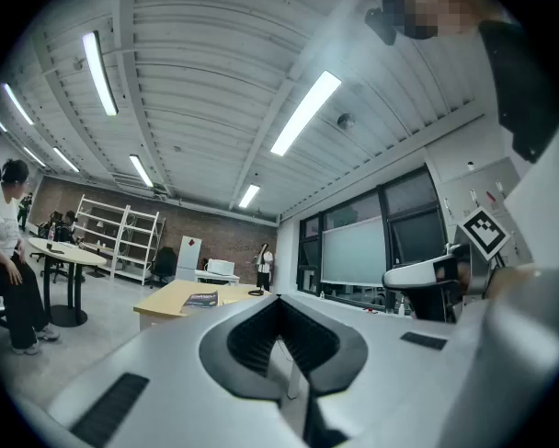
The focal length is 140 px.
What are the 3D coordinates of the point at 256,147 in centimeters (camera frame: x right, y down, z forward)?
(-35.6, -117.5, 197.2)

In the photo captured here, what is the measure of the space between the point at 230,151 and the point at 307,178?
64.47 inches

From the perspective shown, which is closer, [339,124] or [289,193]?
[339,124]

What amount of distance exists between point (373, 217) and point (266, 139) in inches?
94.19

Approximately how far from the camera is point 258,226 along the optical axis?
502.9 cm

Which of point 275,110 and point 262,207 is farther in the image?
point 262,207

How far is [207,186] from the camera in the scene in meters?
3.459

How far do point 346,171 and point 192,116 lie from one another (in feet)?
9.224

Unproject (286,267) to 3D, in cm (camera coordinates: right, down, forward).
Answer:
(21.3, 132.7, 414.3)

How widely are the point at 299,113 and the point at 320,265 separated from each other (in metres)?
3.111

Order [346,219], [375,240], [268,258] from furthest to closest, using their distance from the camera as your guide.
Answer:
1. [268,258]
2. [346,219]
3. [375,240]

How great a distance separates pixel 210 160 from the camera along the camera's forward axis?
251.6cm

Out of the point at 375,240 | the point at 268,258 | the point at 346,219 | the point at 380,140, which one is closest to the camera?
the point at 380,140

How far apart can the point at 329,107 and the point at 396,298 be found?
2851 mm

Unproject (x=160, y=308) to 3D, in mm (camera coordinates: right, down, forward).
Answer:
(-594, 421, 497)

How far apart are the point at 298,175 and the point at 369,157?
55.04 inches

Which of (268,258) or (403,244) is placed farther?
(268,258)

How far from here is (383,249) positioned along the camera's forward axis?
2047 millimetres

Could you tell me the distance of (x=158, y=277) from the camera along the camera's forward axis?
3.029m

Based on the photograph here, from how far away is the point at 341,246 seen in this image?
2.922 metres

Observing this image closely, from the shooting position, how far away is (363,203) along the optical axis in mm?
2672

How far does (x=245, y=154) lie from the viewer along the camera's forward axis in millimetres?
2323

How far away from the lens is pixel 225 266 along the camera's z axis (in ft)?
8.053
